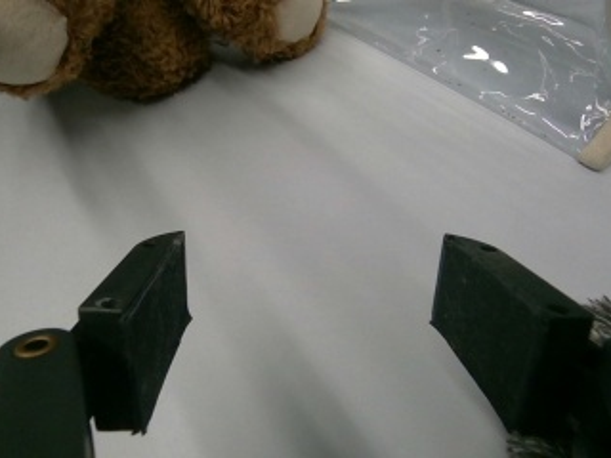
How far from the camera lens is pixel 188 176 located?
0.225 m

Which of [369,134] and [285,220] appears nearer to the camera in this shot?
[285,220]

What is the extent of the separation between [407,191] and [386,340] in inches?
2.97

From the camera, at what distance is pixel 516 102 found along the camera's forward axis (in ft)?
0.745

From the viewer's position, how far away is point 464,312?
9.0 cm

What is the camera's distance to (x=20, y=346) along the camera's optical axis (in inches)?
2.39

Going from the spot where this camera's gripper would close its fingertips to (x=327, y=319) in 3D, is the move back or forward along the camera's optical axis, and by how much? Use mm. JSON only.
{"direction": "forward", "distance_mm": 50}

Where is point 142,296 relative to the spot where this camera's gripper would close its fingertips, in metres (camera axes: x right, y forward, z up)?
(-0.028, -0.043, -0.005)

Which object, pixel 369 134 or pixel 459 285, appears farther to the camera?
pixel 369 134

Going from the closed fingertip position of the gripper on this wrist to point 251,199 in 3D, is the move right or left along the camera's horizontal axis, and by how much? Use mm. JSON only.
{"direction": "left", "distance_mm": 27}

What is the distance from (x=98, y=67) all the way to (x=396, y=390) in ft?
0.816

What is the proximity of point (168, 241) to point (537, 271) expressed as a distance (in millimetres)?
142

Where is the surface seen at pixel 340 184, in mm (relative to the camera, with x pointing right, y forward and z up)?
(17, 208, 22)

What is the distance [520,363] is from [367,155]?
0.516 ft

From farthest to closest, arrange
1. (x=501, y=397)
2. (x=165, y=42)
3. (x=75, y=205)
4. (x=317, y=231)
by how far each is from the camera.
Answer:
(x=165, y=42) > (x=75, y=205) > (x=317, y=231) > (x=501, y=397)

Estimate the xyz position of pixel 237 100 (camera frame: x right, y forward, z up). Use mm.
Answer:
(-44, 264, 83)

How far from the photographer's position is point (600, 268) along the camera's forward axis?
0.165m

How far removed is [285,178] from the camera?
0.215 m

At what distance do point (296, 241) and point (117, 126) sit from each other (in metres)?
0.158

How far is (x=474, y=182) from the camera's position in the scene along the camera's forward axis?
0.198 metres

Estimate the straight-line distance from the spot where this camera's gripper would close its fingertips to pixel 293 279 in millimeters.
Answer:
66

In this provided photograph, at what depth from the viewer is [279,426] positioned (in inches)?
5.51

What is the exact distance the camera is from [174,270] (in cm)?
8.9

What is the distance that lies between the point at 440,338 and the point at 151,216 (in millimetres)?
146

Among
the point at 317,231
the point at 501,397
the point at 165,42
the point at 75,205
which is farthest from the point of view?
the point at 165,42

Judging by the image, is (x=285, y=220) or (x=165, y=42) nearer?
(x=285, y=220)

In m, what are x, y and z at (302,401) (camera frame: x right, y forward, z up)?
(-0.001, 0.145, -0.060)
